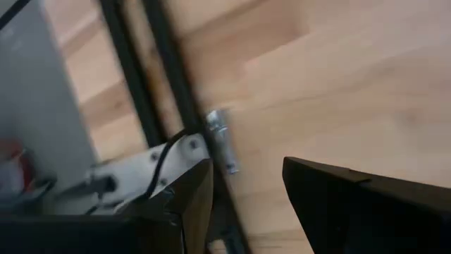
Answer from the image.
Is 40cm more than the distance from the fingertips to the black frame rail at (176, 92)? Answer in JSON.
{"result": true}

